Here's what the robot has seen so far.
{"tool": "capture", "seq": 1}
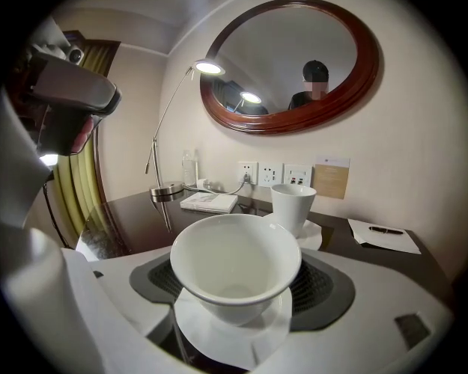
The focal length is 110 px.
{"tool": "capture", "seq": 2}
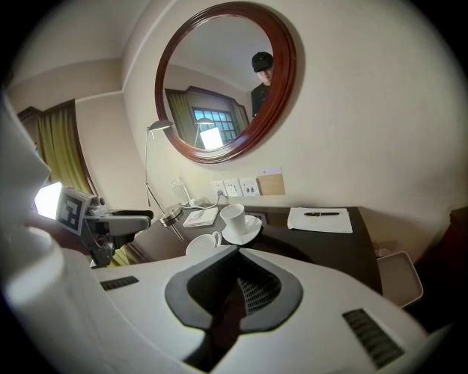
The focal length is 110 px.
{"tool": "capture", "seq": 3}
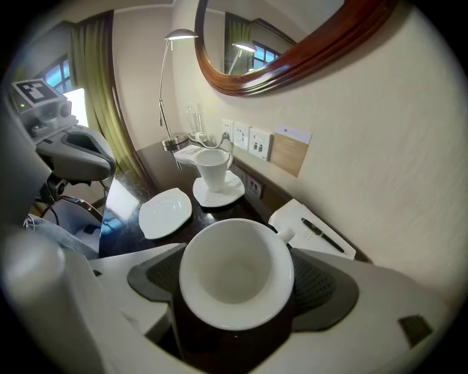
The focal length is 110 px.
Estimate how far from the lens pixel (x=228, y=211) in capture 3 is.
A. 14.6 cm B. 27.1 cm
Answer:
B
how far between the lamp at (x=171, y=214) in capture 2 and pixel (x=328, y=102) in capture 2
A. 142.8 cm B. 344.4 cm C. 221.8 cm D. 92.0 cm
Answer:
D
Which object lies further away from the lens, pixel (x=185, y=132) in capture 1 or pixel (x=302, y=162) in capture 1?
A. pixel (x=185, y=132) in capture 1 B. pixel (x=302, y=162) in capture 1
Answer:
A
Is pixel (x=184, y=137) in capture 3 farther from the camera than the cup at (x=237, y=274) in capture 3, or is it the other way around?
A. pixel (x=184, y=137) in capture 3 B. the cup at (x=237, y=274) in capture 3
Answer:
A
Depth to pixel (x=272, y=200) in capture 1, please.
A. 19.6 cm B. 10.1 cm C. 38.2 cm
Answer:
A
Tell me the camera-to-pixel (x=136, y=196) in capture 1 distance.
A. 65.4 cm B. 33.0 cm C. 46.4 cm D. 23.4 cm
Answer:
C
